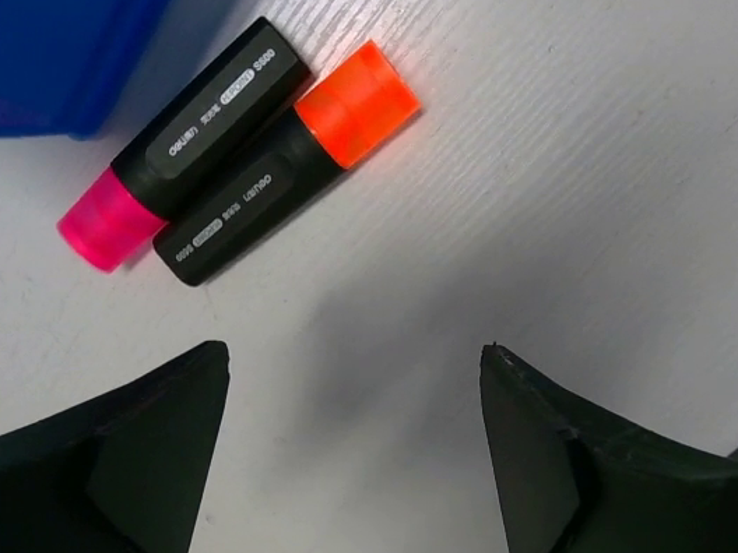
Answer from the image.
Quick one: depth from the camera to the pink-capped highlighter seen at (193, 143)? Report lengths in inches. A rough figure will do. 7
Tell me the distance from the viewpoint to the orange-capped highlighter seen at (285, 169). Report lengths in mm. 181
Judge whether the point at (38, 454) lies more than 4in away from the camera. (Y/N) N
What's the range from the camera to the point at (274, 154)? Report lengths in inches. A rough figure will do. 7
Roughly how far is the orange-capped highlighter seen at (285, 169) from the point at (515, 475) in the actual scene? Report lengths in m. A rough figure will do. 0.12
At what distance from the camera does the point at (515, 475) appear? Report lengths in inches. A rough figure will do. 4
